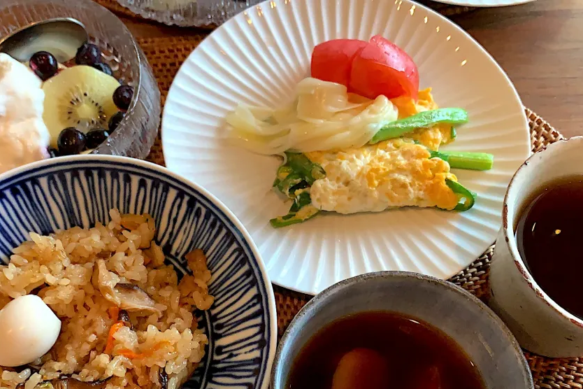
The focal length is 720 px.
the kiwi slice @ (78, 100) measured width (centimetres): 4
the mixed rice depth estimate (centimetres): 30
the yellow egg @ (388, 169) span (centimetres): 8
